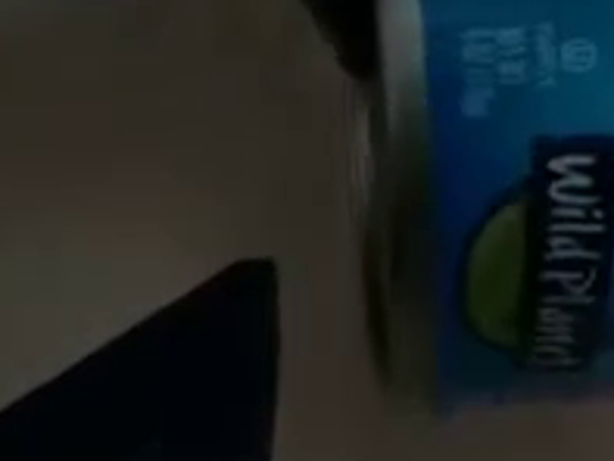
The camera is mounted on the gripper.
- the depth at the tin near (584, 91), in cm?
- 9.9 centimetres or so.
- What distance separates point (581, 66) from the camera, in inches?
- Depth: 3.9 inches.
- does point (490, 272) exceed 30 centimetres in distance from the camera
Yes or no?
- No.
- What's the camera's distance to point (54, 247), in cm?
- Looks like 18.5 centimetres.
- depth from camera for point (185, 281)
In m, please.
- Roughly 0.186 metres from the viewpoint.
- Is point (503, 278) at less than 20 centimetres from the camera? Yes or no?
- Yes.
